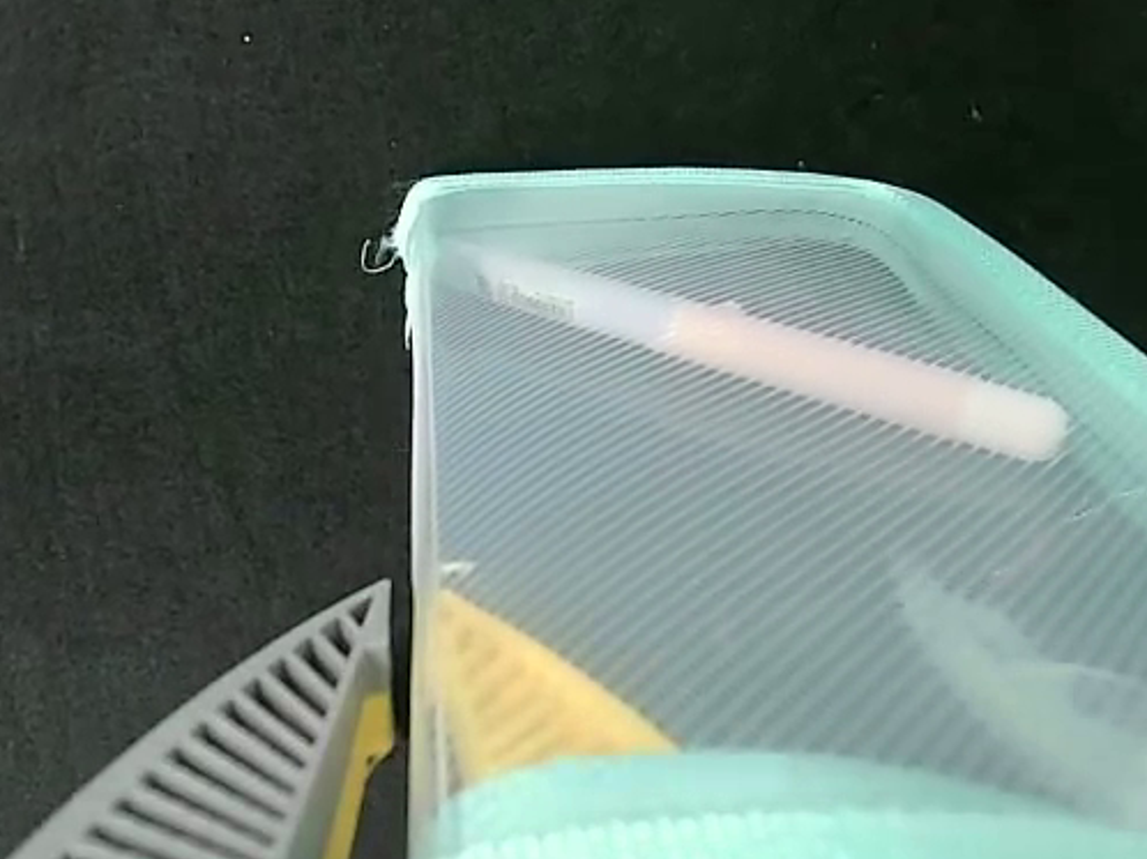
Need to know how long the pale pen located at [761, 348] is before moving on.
I'd say 10.8 centimeters.
